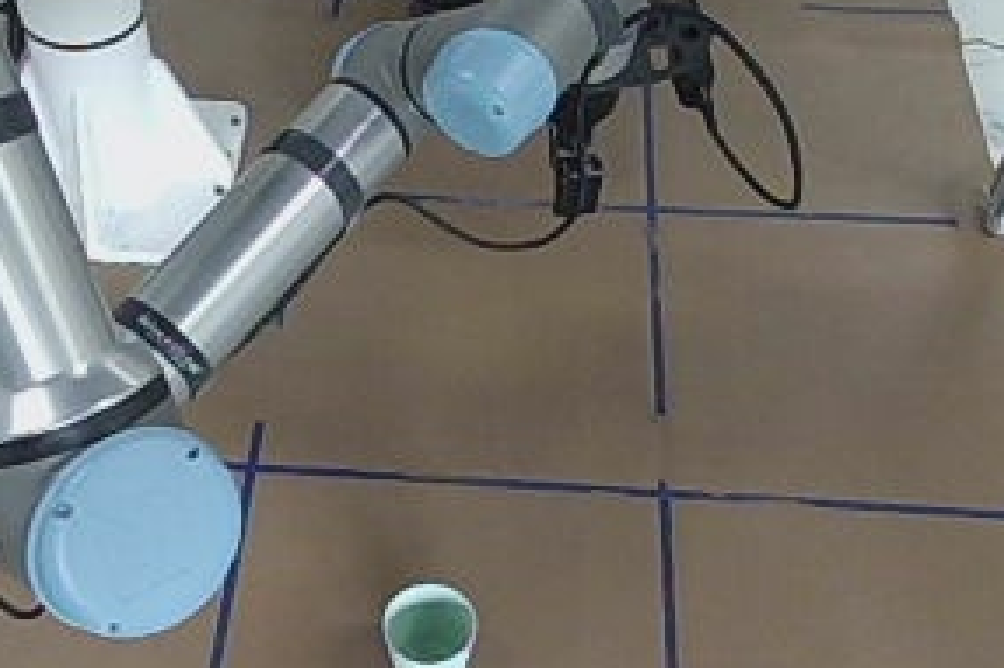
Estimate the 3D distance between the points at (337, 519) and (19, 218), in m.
0.612
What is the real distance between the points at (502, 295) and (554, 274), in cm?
6.4
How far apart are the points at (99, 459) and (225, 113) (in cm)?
99.5
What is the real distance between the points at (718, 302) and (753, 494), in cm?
25.6
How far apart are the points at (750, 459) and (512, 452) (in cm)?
23.2
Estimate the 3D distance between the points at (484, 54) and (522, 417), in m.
0.533
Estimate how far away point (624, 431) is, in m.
1.278
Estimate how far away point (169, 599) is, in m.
0.698
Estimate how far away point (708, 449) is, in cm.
126.8
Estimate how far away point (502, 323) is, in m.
1.366
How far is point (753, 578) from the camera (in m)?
1.183
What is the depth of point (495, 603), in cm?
116.6
